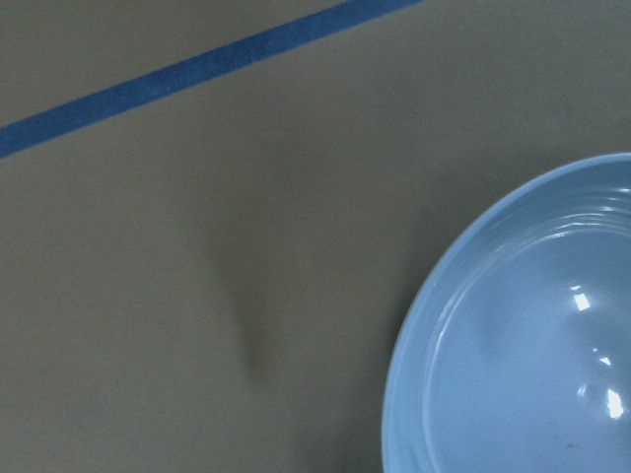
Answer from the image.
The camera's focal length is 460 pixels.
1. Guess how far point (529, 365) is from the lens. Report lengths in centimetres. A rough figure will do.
roughly 18 cm
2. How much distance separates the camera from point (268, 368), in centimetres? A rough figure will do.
roughly 18 cm
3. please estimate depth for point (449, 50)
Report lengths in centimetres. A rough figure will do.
roughly 19 cm
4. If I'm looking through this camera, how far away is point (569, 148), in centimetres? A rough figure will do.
roughly 20 cm
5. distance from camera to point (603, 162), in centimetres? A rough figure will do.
roughly 17 cm
